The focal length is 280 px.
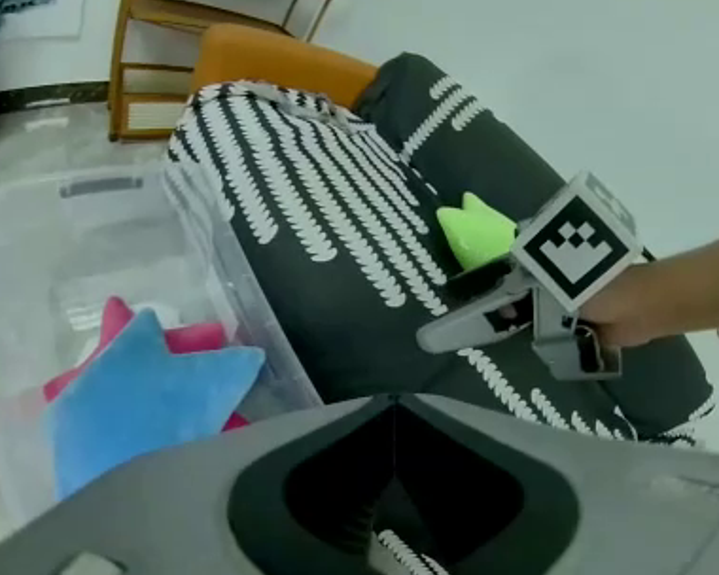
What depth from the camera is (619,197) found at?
0.580m

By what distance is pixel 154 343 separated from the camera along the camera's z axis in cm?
37.0

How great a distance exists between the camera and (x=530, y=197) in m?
0.688

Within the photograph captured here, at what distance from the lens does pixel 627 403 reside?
62.3cm

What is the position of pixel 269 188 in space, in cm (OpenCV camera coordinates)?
(-17.0, -18.2, 51.2)

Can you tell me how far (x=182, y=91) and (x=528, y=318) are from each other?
1.529 metres

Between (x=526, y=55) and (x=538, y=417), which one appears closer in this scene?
(x=538, y=417)

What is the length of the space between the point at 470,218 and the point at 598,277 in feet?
1.460

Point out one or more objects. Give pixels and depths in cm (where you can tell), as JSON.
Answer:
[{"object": "orange cushion", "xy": [280, 69], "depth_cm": 60.5}, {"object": "bin", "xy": [80, 229]}, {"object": "blue pillow", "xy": [137, 398]}]

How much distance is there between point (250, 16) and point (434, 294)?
1.373 meters

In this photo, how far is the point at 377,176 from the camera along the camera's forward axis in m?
0.690

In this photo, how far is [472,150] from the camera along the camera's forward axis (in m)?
0.746

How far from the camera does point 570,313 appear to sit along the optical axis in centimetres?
17.1

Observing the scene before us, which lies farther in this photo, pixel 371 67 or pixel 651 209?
pixel 371 67

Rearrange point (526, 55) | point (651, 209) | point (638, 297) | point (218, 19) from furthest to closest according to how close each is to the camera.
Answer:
point (218, 19) > point (526, 55) > point (651, 209) > point (638, 297)

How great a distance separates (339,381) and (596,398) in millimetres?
705

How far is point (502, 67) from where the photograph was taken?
659mm

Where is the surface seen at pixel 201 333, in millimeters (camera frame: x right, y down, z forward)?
(-315, 96, 552)
